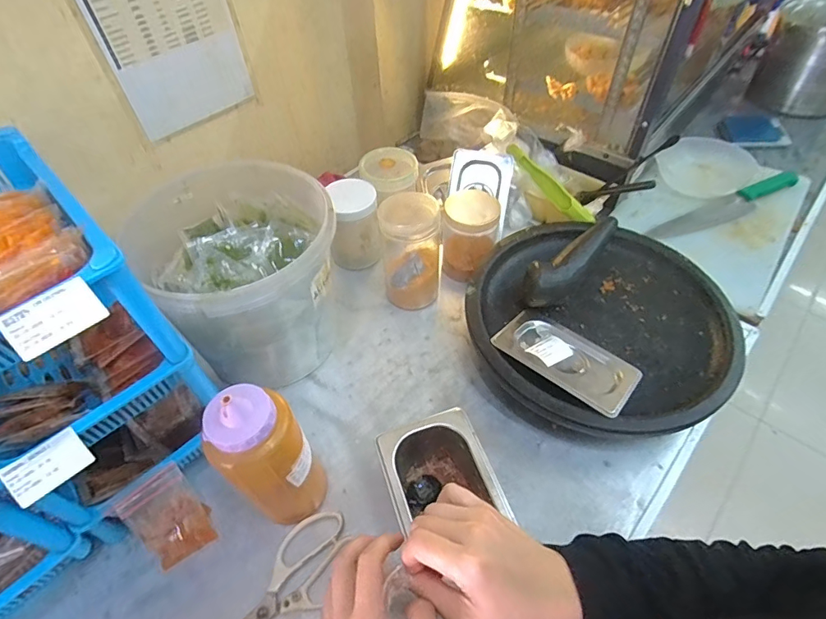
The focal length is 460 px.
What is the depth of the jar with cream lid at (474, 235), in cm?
76.6
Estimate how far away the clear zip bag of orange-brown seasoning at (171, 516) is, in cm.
53.2
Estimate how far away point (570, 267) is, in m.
0.693
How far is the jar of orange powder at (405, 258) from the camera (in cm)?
72.2
